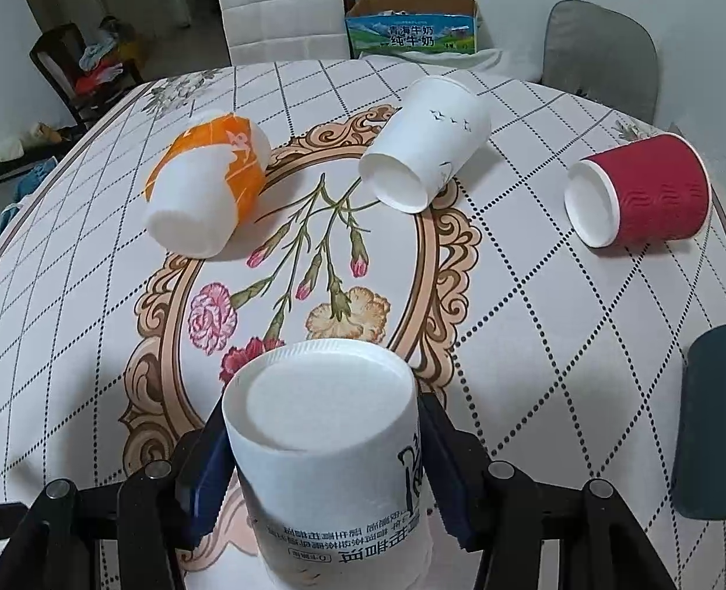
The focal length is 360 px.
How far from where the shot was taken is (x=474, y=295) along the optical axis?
226mm

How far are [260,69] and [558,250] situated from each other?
1.556 ft

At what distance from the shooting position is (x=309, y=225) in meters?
0.260

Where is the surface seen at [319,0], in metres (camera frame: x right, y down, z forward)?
(-0.093, -0.792, 0.721)

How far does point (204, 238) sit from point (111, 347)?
10.6 centimetres

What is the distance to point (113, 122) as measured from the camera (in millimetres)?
412

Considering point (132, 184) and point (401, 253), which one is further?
point (132, 184)

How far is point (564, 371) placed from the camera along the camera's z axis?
196 mm

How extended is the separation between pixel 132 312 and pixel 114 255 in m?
0.073

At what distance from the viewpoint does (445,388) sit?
193 mm

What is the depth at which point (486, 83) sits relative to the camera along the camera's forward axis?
39.8 centimetres

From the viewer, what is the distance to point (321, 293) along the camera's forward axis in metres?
0.228

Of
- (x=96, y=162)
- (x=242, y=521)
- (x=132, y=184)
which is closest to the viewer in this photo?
(x=242, y=521)

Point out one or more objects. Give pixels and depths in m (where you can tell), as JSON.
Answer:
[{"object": "orange cup", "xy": [209, 184]}, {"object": "white checked cloth", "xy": [534, 319], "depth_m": 0.218}, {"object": "grey chair", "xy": [599, 56]}, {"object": "red cup", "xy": [639, 190]}, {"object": "cardboard box", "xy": [412, 28], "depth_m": 0.779}, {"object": "white paper cup", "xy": [330, 470], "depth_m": 0.072}]

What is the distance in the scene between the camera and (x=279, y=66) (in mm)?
447

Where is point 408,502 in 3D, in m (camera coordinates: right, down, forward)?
(0.013, 0.054, 0.083)

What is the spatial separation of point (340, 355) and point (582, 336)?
0.609ft

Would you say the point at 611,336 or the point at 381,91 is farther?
the point at 381,91
